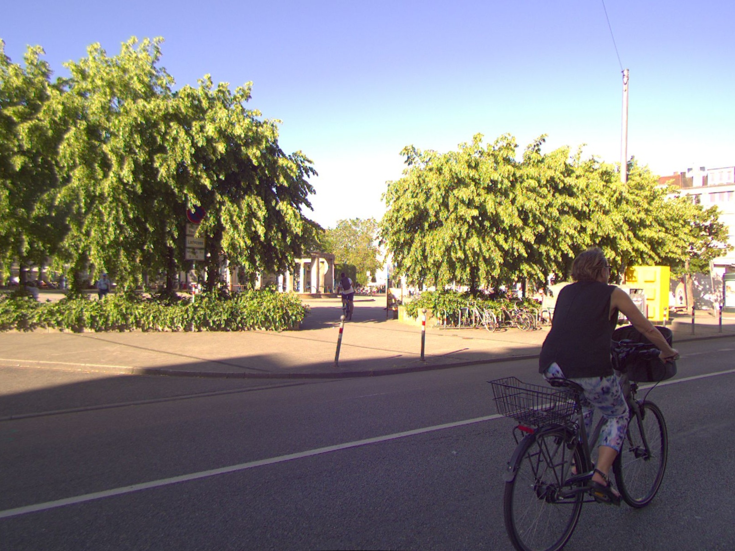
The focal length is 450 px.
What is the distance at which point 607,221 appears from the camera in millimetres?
18043

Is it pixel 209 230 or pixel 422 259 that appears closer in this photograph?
pixel 209 230

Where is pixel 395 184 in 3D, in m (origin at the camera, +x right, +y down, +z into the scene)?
(1.10, -3.41, 17.76)

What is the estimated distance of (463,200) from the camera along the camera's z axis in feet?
52.7

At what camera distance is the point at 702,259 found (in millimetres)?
31059

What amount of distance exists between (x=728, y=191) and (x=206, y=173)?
7990 cm

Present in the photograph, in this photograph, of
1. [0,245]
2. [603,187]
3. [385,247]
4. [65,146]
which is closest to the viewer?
[65,146]

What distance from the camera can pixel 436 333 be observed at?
13547 millimetres

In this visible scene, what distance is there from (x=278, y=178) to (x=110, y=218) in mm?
4687

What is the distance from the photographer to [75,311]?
12437 millimetres

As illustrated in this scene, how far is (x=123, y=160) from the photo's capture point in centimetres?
1125

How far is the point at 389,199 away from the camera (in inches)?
711

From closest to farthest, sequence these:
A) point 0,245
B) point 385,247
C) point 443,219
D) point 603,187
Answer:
point 0,245 → point 443,219 → point 385,247 → point 603,187

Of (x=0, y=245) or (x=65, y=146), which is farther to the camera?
(x=0, y=245)

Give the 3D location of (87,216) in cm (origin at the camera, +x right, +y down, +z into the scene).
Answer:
(-726, -145, 1165)

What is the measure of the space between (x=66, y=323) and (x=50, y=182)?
3743 mm

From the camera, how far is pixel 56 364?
8292mm

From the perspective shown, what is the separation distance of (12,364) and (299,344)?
560 cm

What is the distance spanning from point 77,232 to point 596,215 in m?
18.1

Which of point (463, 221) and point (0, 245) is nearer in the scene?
point (0, 245)

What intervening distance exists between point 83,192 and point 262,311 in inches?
221

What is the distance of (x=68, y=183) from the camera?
1139 cm

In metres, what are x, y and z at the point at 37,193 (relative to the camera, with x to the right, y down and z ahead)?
(-8.41, -2.02, 11.45)
